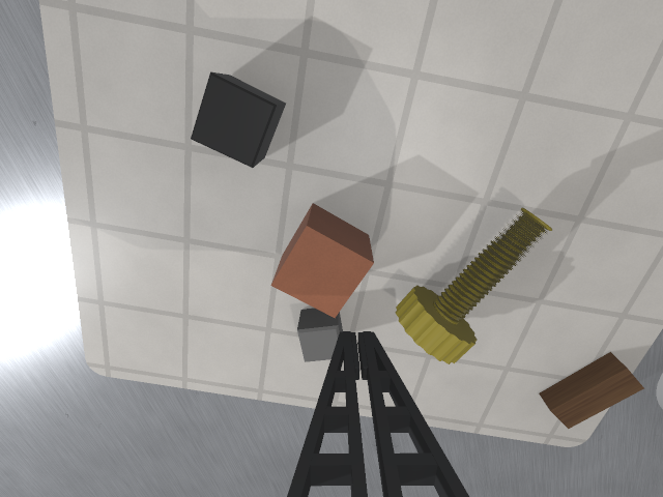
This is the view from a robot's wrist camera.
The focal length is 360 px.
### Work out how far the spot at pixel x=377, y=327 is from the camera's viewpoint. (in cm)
It's 20.2 centimeters away.

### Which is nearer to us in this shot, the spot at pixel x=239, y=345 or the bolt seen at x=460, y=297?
Pretty sure it's the bolt seen at x=460, y=297.

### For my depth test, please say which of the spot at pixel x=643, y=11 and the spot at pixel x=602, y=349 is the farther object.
The spot at pixel x=602, y=349 is the more distant one.

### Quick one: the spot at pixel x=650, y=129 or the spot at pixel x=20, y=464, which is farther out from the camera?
The spot at pixel x=20, y=464 is the more distant one.

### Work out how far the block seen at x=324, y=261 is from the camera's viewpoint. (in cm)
The block seen at x=324, y=261 sits about 15.0 centimeters away.

